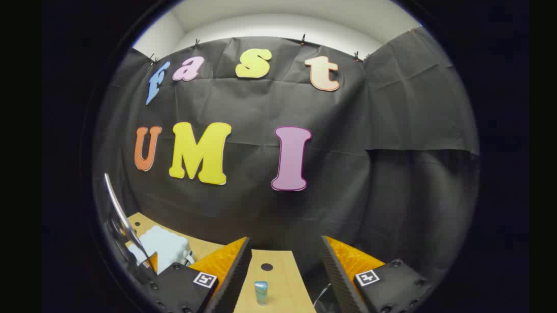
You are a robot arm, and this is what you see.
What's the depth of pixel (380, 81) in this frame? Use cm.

74.1

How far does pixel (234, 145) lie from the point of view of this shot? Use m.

0.746

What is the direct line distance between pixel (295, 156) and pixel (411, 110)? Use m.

0.614

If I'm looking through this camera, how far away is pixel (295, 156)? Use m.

0.755

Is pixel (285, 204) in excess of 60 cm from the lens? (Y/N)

Y

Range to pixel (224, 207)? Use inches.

28.5

